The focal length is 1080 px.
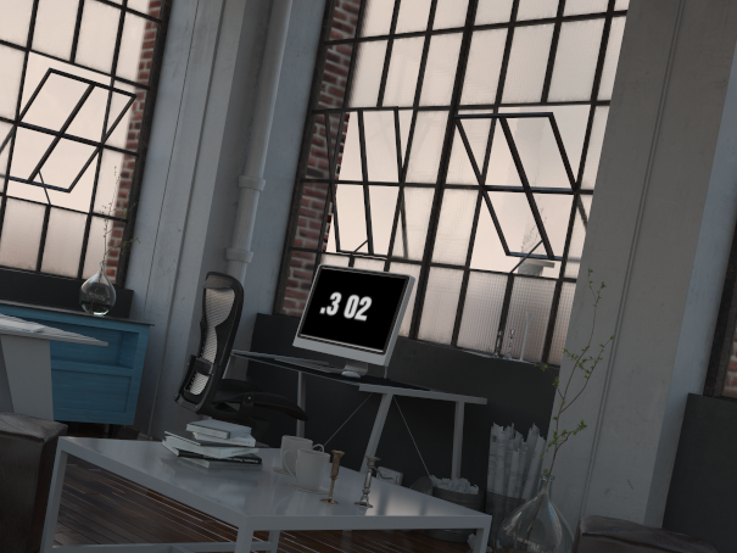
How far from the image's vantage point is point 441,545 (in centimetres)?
501

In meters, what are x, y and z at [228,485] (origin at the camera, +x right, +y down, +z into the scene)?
(-0.40, 0.60, 3.03)

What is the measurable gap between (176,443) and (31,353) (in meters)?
1.32

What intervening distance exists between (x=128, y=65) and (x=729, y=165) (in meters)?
3.99

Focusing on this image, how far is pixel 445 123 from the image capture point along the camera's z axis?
6340mm

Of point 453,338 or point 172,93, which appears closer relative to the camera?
point 453,338

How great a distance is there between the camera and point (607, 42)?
5.66 meters

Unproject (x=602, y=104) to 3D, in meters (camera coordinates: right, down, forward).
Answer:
(1.16, -0.86, 5.61)

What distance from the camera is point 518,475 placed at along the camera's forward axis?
205 inches

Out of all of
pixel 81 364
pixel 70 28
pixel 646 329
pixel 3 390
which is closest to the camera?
pixel 3 390

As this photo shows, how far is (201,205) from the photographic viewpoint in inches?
266

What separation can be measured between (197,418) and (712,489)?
327 centimetres

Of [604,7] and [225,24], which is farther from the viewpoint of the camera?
[225,24]

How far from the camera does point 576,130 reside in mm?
36301

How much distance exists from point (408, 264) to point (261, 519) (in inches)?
149

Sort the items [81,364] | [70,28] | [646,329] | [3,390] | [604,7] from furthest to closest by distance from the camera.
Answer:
[70,28], [81,364], [604,7], [646,329], [3,390]

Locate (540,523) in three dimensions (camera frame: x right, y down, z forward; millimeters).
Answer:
(691, 995, 4358)

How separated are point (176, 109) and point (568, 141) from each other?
30466mm

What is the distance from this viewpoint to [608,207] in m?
5.11

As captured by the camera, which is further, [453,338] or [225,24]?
[225,24]

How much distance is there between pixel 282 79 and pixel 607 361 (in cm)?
306

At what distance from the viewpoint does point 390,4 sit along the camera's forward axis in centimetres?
681

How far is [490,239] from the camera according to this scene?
37037 millimetres
